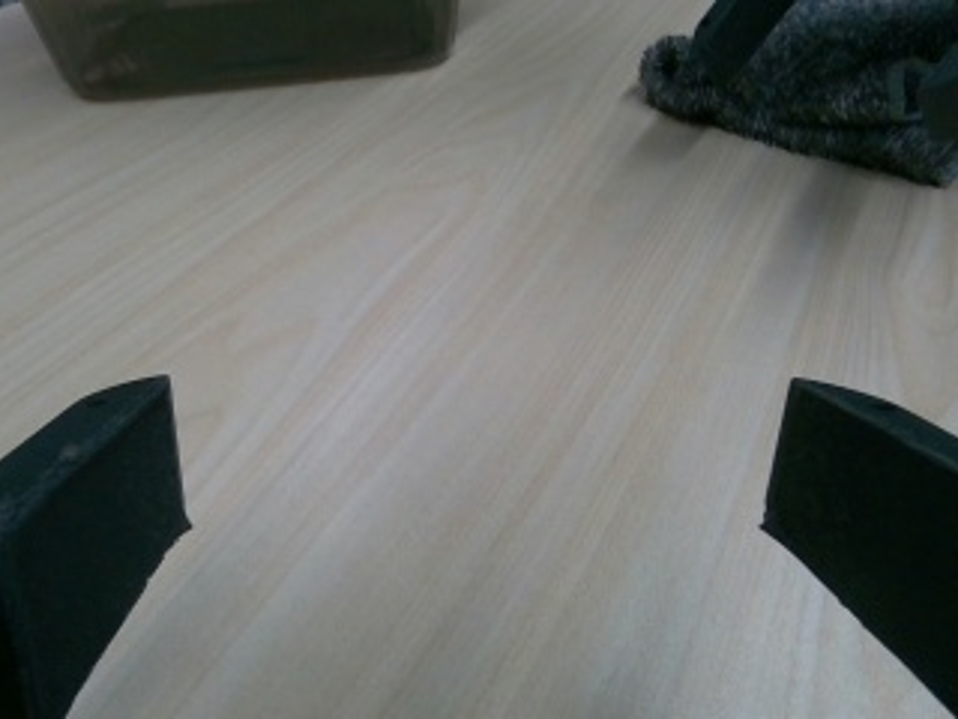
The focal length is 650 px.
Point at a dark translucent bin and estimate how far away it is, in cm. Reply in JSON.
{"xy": [136, 49], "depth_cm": 30.2}
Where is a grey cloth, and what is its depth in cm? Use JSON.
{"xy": [806, 100], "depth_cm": 26.2}
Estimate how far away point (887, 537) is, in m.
0.077
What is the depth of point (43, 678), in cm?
6.2
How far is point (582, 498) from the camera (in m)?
0.162
